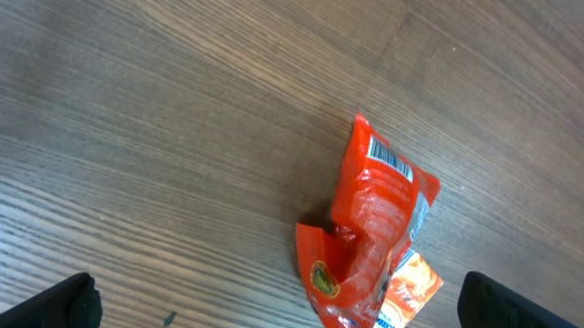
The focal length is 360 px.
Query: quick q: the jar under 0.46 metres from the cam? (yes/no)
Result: I can't find the jar in this picture.
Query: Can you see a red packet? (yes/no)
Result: yes
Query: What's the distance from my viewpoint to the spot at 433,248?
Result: The range from the camera to the spot at 433,248 is 0.331 metres.
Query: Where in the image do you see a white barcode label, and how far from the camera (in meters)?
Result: 391,162, 0.254 metres
